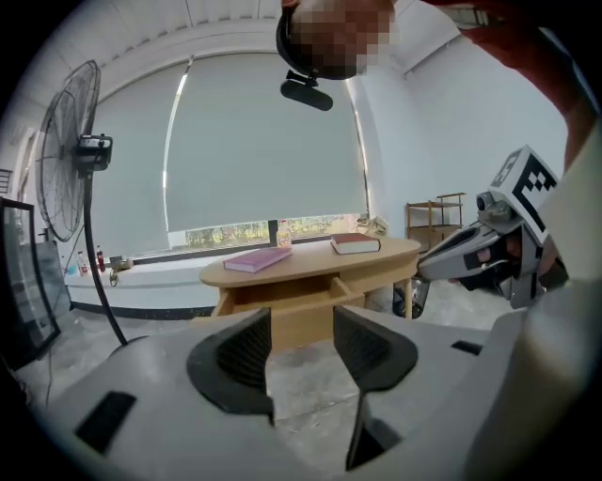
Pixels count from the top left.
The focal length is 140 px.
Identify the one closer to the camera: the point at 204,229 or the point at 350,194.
The point at 204,229.
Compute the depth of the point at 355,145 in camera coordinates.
1.196 metres.
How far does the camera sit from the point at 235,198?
0.985 metres.
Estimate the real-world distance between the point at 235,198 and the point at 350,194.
0.980 metres.
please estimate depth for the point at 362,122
1.148 metres.
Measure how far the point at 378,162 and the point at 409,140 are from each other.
0.589 metres.
